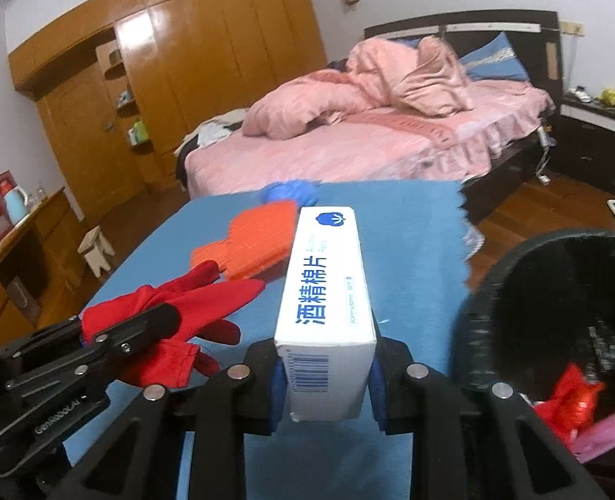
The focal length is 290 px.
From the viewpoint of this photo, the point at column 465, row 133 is 32.4 in away.
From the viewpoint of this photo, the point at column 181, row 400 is 2.8 in away.
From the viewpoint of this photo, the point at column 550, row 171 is 46.8 in away.
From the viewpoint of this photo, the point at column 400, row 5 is 69.3 in away.
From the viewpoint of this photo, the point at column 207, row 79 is 101.0 in away.
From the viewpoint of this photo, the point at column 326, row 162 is 29.5 in away.
